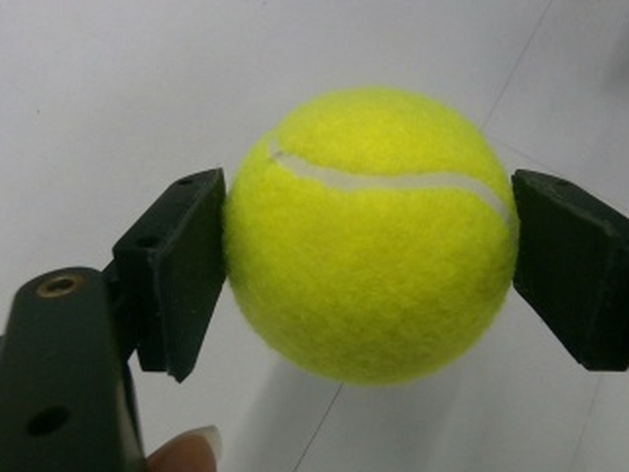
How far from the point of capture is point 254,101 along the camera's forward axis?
0.701 ft

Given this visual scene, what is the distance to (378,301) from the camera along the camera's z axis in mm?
67

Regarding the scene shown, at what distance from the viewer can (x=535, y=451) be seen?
159 mm

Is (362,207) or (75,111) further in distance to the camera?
(75,111)

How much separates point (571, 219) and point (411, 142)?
3.6 cm

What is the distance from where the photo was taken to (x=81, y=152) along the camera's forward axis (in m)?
0.20

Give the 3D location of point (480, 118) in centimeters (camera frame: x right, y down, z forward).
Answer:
(8.5, -6.0, 21.3)

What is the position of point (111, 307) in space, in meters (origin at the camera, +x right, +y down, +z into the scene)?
(-0.033, 0.012, 0.071)

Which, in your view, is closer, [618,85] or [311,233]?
[311,233]

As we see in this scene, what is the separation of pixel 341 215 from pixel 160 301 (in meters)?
0.03

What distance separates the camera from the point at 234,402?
16.4 centimetres

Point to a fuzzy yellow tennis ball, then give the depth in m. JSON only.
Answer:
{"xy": [370, 235], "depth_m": 0.064}

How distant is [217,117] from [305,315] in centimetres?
16.2

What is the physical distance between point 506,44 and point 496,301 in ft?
0.68

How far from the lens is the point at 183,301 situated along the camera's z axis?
0.258 feet

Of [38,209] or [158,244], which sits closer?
[158,244]

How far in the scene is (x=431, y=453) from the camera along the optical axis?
0.16 m

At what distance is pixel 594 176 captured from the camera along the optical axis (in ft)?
0.66
